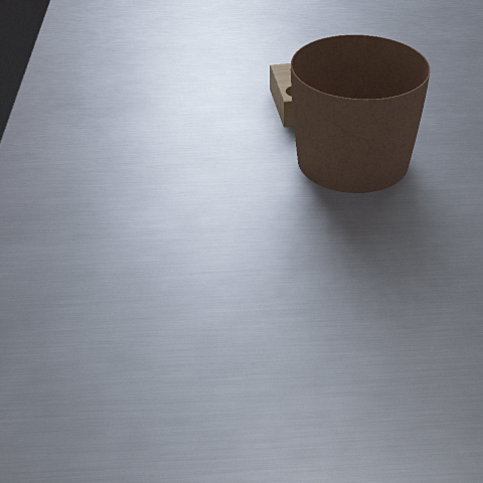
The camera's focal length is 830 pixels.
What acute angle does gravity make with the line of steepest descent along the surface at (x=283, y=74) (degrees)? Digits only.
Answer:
90
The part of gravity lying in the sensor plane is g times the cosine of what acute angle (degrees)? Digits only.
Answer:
39
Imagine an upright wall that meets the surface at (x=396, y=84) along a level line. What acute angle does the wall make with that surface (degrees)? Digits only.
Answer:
5
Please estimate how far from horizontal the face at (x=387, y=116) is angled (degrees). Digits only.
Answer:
87
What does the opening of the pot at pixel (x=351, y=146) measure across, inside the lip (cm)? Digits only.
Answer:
11.7
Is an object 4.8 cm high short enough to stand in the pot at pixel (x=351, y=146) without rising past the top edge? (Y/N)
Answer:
Y
